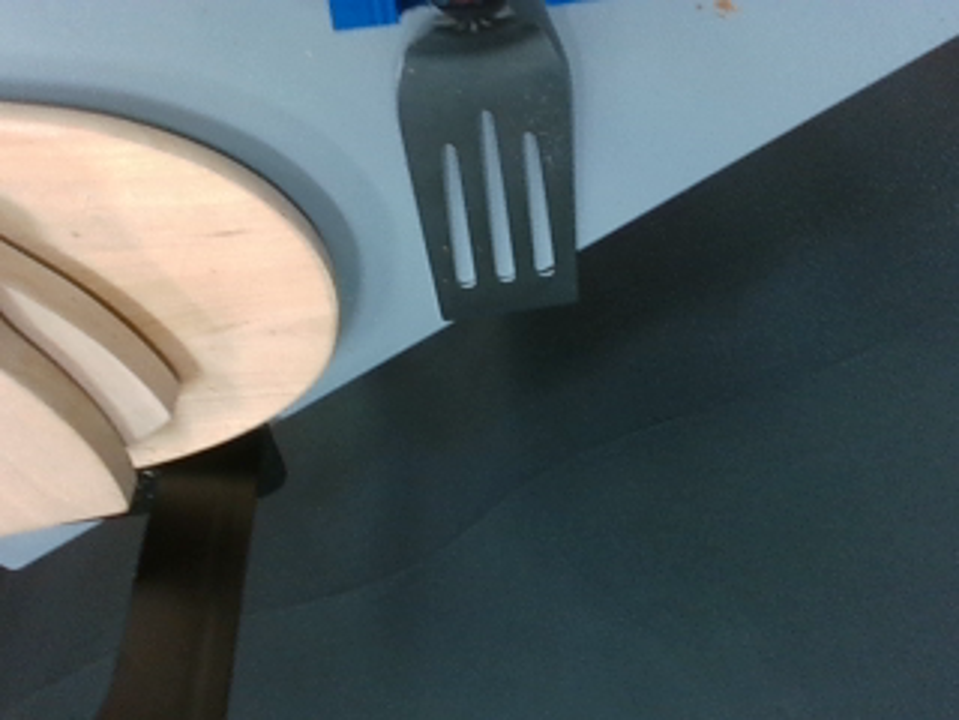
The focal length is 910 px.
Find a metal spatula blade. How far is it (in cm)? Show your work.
Location: (483, 85)
Opposite edges: (411, 177), (571, 154)
Span in the image = √((571 - 411)² + (177 - 154)²) = 162 px
Actual span ≈ 4.2 cm
Depth = focal length × actual span / span in the image = 910 × 4.2 / 162 = 23.6 cm
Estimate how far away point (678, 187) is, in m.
0.250
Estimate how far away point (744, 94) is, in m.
0.232
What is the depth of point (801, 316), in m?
0.397
